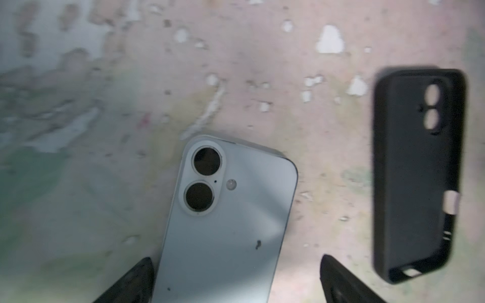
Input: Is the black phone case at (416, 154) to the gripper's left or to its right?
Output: Right
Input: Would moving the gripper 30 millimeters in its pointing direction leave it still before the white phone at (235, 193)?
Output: No
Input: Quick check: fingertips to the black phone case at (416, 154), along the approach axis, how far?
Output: About 6.4 centimeters
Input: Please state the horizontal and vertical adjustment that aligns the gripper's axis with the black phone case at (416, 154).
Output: Right 14.8 centimeters, up 3.4 centimeters
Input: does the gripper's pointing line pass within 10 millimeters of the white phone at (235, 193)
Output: No
